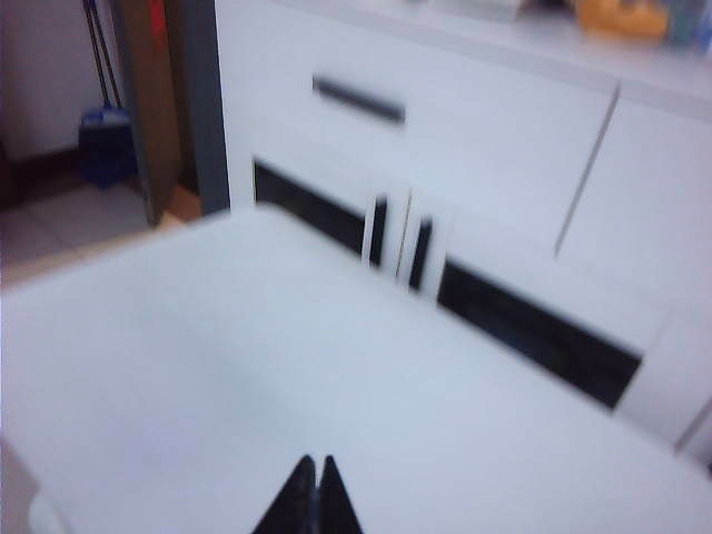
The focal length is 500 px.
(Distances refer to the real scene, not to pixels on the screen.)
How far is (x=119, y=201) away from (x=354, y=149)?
6.169 ft

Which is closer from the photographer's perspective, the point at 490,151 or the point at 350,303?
the point at 490,151

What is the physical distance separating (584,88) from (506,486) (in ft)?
1.231

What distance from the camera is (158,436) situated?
46.7 centimetres

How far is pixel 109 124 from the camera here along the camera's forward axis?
96.05 inches

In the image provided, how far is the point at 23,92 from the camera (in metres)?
2.075

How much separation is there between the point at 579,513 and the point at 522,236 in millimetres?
287

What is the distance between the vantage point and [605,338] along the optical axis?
57.0 centimetres

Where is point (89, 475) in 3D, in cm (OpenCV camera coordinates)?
(-23.1, 17.8, 43.0)

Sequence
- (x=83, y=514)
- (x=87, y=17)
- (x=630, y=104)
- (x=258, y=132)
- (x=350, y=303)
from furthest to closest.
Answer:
(x=87, y=17), (x=258, y=132), (x=350, y=303), (x=630, y=104), (x=83, y=514)

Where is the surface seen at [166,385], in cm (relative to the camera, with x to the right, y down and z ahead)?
(-19.9, 12.2, 51.6)

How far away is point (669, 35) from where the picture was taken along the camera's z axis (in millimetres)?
516

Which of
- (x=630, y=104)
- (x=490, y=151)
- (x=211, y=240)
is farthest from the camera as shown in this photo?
(x=211, y=240)

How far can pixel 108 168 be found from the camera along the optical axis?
240.2cm

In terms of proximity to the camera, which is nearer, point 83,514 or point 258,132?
point 83,514

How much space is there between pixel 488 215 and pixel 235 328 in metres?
0.328

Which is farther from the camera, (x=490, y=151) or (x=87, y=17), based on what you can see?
(x=87, y=17)

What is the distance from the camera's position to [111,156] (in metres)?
2.492

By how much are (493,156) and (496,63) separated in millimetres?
96

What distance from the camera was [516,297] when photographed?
62.5 centimetres

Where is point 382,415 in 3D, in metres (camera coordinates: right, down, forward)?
(0.020, 0.152, 0.511)

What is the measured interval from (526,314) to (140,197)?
209.2 cm

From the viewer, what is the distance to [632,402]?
579mm
